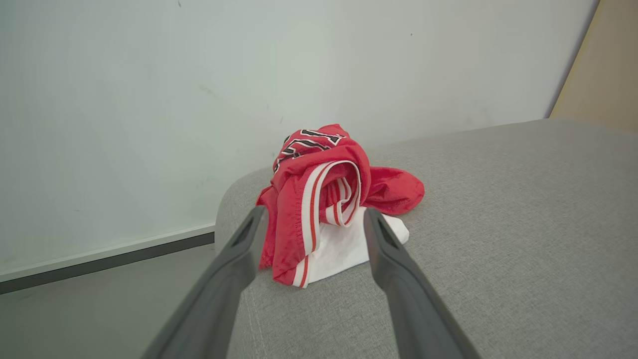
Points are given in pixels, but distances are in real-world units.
<question>Give me the direct distance from point x=79, y=149 to point x=147, y=13. Tell me briefly.</question>
<answer>approx 31.2 cm</answer>
<question>Depth to point x=149, y=162, please. Answer in a sentence.</question>
<answer>The camera is 56.2 cm from point x=149, y=162.</answer>
<question>depth check: point x=341, y=27 vs point x=499, y=236, which is farther
Answer in a sentence.</question>
<answer>I'd go with point x=341, y=27.</answer>
<question>What's the 3D distance point x=341, y=27 to point x=149, y=162? Answer in a sentence.</question>
<answer>It's about 55.4 cm.</answer>
